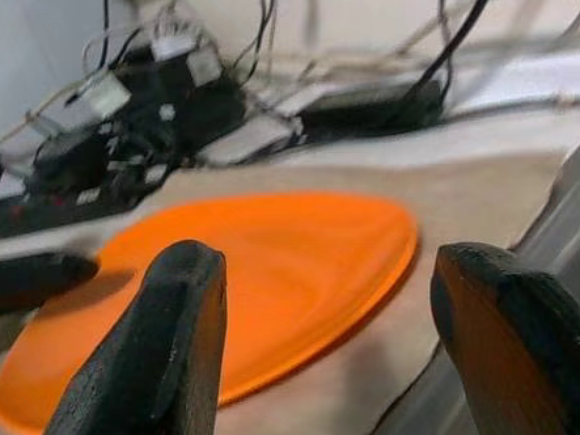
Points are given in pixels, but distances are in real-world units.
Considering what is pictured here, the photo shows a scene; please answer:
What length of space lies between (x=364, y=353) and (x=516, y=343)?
5.94 inches

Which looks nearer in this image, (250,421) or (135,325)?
(135,325)

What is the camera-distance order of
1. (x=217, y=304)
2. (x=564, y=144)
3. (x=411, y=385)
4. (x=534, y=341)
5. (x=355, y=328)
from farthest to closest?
1. (x=564, y=144)
2. (x=355, y=328)
3. (x=411, y=385)
4. (x=217, y=304)
5. (x=534, y=341)

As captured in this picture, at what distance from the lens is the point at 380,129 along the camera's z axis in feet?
1.560

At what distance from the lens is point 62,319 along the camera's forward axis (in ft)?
1.014

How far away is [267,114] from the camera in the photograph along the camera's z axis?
0.628 metres

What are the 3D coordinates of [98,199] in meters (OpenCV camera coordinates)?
(-0.188, -0.018, 0.515)

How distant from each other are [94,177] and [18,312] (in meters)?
0.244

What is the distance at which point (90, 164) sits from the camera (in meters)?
0.544

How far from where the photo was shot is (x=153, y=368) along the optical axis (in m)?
0.061

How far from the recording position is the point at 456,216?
289 mm

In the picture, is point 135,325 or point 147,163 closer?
point 135,325

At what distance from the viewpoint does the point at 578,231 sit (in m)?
0.259

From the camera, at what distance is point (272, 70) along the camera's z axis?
2.046 ft

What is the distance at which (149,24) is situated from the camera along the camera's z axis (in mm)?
791

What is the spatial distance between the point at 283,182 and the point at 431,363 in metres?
0.240

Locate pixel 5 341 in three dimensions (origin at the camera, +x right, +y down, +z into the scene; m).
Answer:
(-0.169, 0.073, 0.311)

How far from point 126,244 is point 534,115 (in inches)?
12.66

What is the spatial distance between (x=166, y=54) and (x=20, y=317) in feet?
1.240

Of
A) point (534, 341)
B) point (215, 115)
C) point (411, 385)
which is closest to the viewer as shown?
point (534, 341)

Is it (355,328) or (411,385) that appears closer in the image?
(411,385)

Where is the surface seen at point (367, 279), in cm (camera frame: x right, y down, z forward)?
(3.7, 3.0, 25.3)

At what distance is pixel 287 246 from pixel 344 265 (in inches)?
2.03
